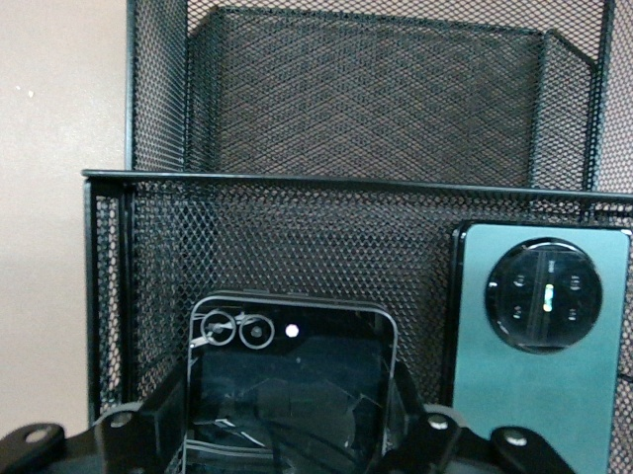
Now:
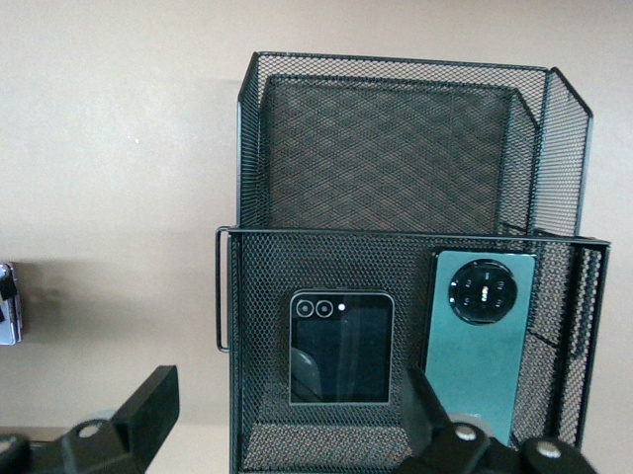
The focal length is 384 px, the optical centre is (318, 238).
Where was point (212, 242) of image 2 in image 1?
hidden
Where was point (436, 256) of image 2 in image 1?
[462, 235]
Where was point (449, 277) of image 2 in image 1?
[486, 270]
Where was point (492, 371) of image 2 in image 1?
[562, 435]
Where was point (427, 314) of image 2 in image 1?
[450, 334]
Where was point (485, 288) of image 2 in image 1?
[548, 289]
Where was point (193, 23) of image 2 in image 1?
out of view
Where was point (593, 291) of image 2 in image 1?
out of view
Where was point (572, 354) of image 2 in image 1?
out of view
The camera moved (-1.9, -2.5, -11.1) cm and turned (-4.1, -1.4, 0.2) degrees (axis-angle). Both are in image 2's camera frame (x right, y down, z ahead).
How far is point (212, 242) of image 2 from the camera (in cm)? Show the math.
Match in image 1: hidden, so can't triangulate
Estimated depth ≈ 39.5 cm
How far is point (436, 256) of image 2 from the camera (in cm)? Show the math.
Match in image 1: (462, 235)
Lens distortion: small
With the camera's turn undone = (462, 235) rotated by (4.1, 1.4, -0.2) degrees = (473, 207)
Parallax in y = 207 - 256 = -49 px
Pixels from centre = 207 - 238 = -31 px
Depth = (focal length * move down - pixels from centre * move ahead) / parallax = (384 * (-2.5) - (-31) * (-11.1)) / (-49) = (-960 - 344.1) / (-49) = -1304.1 / (-49) = 26.6 cm
